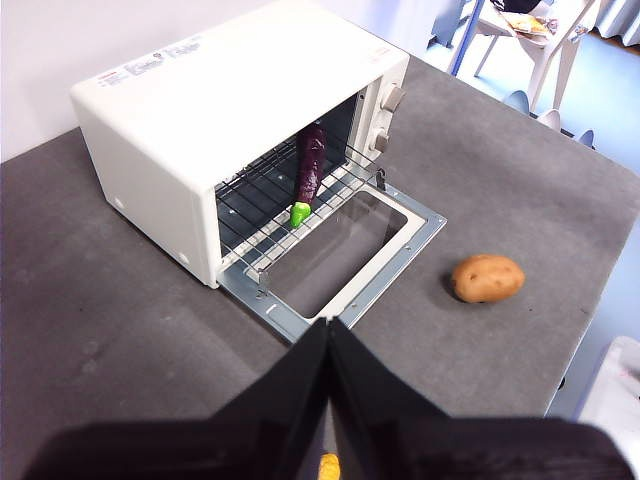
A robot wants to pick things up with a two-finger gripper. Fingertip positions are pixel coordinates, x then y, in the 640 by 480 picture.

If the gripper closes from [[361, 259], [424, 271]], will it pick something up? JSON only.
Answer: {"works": true}

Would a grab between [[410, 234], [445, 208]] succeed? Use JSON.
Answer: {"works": false, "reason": "finger_hits_object"}

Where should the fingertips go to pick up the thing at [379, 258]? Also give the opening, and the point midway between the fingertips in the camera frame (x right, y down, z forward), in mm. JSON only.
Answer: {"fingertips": [[375, 240], [425, 276]], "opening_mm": 86, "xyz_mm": [99, 24, 628]}

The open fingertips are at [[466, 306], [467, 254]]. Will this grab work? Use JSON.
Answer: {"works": true}

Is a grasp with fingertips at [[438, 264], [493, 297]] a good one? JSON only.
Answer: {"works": false, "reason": "finger_hits_object"}

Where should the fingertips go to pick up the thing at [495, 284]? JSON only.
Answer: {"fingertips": [[456, 261], [516, 300]]}

